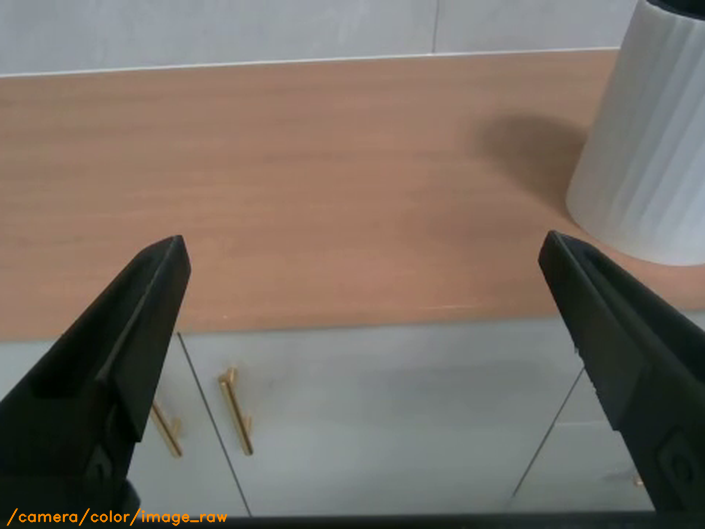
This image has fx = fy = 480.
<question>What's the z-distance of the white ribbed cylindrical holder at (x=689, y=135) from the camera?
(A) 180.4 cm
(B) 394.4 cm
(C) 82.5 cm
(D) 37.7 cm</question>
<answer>D</answer>
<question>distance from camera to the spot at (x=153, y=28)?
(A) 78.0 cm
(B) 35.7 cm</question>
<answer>A</answer>
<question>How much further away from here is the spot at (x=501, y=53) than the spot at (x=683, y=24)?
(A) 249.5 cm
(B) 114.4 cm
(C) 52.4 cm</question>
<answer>C</answer>
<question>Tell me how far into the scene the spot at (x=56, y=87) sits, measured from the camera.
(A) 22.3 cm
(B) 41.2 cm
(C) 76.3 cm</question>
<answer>C</answer>
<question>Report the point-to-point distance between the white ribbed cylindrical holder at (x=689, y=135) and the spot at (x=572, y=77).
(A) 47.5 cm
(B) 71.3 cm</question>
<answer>A</answer>
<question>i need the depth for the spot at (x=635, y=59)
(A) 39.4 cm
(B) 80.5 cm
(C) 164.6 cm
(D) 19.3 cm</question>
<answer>A</answer>
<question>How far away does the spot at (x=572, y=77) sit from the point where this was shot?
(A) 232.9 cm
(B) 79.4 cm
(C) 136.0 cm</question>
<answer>B</answer>
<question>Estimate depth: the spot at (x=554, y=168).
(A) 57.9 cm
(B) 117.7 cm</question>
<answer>A</answer>
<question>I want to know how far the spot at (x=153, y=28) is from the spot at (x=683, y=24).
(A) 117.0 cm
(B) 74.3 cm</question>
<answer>B</answer>
